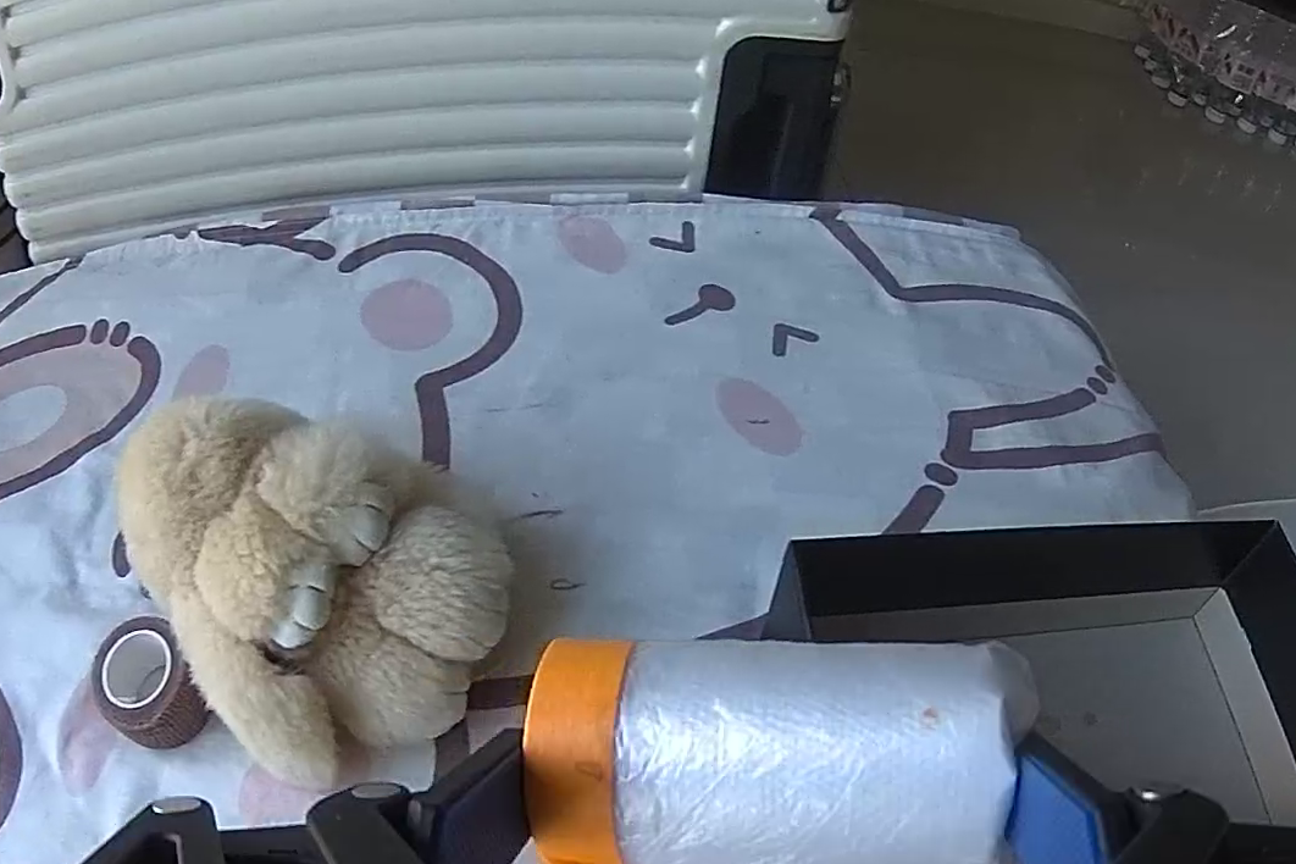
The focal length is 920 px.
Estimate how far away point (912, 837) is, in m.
0.128
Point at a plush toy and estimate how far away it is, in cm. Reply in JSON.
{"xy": [313, 566], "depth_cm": 24.7}
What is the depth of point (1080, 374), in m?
0.447
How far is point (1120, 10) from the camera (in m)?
1.201
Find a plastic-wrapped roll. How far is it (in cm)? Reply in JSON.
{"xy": [753, 775], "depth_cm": 12.9}
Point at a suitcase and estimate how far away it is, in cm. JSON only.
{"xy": [515, 10], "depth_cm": 36.9}
